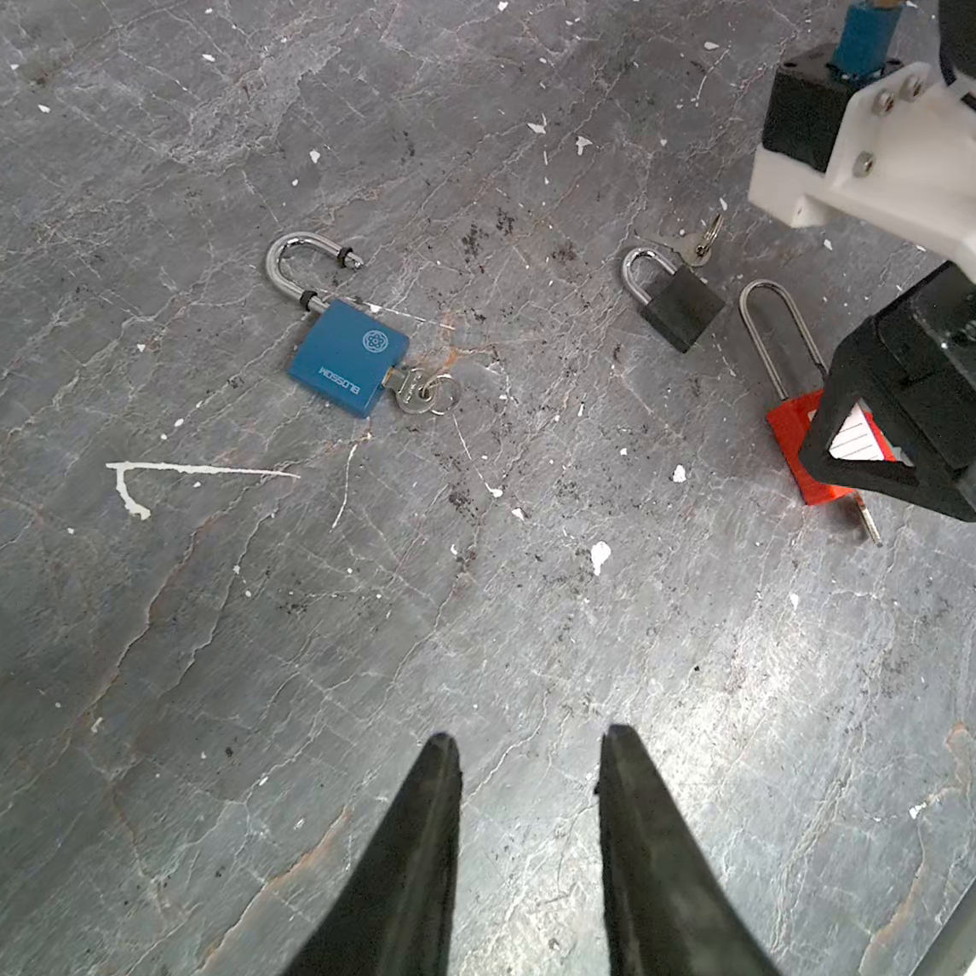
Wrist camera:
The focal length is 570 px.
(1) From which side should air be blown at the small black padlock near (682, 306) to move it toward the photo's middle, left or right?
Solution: right
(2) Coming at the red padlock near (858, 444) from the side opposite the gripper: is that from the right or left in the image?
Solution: right
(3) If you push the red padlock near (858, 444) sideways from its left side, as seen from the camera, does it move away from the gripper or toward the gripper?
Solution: away from the gripper
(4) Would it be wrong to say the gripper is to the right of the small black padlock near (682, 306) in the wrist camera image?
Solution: yes
